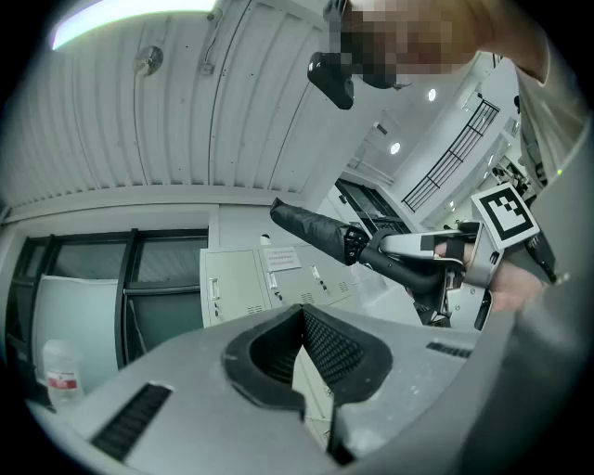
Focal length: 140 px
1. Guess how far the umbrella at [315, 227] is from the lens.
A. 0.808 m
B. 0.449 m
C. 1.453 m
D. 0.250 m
D. 0.250 m
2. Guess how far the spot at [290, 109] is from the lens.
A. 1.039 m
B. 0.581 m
A. 1.039 m
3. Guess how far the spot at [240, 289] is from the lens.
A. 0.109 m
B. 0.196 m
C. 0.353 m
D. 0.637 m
D. 0.637 m
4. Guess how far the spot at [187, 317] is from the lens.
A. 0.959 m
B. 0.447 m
A. 0.959 m
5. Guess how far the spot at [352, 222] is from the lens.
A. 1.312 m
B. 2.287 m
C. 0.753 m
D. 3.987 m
B. 2.287 m
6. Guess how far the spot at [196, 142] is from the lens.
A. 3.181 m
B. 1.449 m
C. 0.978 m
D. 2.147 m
C. 0.978 m
